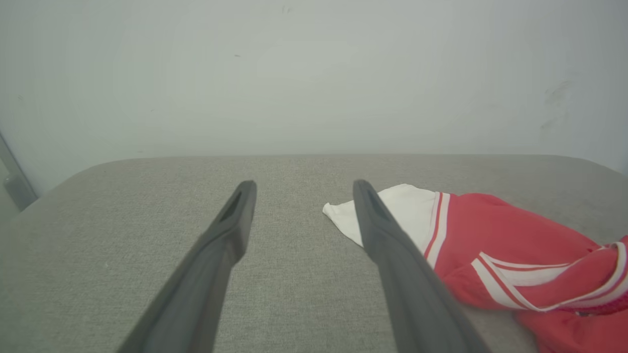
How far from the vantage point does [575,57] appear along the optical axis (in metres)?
0.594

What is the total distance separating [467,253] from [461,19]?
546 mm

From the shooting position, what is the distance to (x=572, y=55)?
59.1 cm

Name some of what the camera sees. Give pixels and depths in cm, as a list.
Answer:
- garment (495, 248): 24.9 cm

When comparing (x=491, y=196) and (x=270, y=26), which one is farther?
(x=270, y=26)

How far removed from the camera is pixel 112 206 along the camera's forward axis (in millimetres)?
317

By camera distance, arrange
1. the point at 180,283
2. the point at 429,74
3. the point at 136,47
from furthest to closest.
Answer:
the point at 429,74, the point at 136,47, the point at 180,283

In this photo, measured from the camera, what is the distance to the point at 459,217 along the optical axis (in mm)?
293

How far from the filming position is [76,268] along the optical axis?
9.20 inches

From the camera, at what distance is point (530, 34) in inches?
21.96

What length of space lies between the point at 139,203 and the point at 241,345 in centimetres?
24.5

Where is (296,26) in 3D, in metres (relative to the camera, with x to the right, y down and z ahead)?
(-0.038, -0.317, 0.507)

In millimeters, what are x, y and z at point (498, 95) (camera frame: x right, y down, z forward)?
(486, -214, 630)

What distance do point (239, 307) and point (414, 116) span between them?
60.2cm

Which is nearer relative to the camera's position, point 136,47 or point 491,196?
point 491,196

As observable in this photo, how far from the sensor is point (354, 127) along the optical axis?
0.637m

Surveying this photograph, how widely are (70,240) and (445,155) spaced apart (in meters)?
0.604

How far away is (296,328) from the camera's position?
0.198 metres
